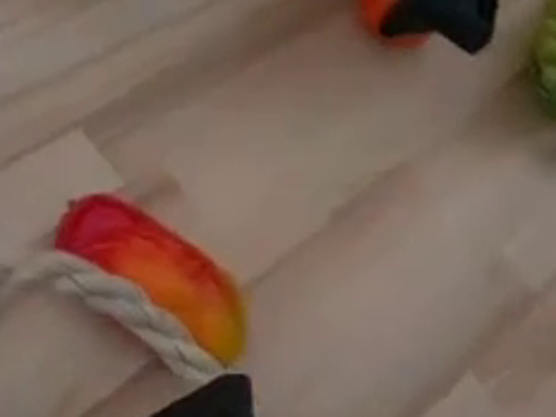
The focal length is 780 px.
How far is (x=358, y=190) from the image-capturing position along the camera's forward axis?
0.530 m

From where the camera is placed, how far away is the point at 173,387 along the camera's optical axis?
0.457 m

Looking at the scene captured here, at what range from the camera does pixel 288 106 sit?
53.4 centimetres

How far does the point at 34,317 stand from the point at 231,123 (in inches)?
6.66

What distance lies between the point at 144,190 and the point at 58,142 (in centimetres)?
5.5

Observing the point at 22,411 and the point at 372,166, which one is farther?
the point at 372,166

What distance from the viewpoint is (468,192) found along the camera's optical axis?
555 mm

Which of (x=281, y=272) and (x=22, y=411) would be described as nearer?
(x=22, y=411)

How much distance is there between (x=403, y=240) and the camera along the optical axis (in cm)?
52.8

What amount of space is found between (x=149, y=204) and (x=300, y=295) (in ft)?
0.351

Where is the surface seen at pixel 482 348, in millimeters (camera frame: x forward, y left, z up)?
(521, -143, -97)

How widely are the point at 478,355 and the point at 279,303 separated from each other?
0.479ft

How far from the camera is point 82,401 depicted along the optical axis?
44.1 centimetres

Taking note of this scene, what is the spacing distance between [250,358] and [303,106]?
17.4 cm

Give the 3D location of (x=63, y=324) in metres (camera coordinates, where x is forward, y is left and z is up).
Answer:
(0.451, 0.117, -0.066)

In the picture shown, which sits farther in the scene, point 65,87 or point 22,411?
point 65,87

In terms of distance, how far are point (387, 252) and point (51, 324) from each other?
8.39 inches

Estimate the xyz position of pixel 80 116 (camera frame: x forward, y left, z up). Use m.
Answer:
(0.490, 0.114, 0.053)

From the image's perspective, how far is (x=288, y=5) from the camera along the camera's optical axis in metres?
0.557

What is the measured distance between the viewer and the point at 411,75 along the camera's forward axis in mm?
571

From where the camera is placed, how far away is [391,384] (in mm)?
495
